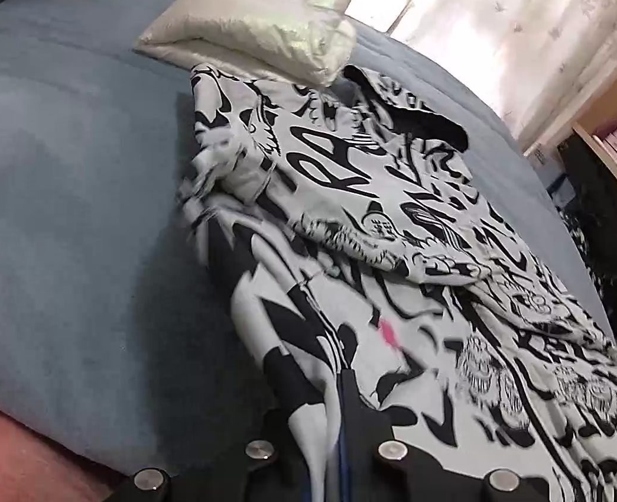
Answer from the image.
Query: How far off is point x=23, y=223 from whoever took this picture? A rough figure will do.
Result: Estimated at 21 centimeters.
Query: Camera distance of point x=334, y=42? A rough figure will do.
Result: Somewhere near 53 centimeters.
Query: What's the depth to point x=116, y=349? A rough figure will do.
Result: The camera is 20 centimeters from point x=116, y=349.
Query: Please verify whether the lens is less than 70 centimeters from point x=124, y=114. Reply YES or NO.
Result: YES
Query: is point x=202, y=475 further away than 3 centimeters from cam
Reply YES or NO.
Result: YES
